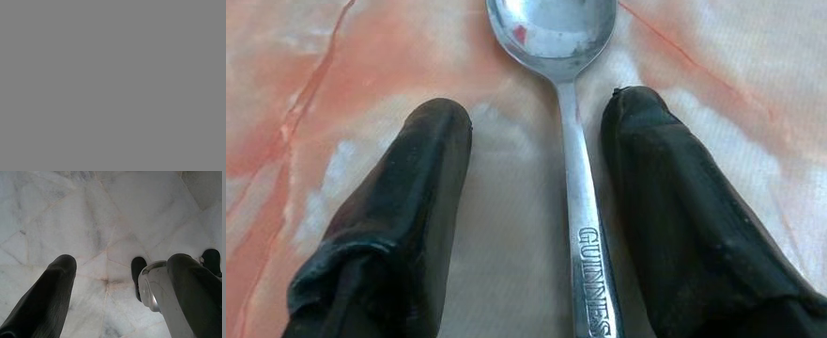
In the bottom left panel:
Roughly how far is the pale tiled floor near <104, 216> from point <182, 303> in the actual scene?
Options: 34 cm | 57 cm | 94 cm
57 cm
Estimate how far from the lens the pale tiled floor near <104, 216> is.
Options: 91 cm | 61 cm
61 cm
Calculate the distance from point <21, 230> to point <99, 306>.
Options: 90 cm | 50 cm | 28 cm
50 cm
